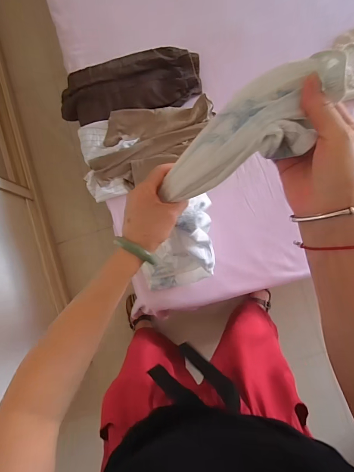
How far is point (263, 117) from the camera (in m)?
0.28
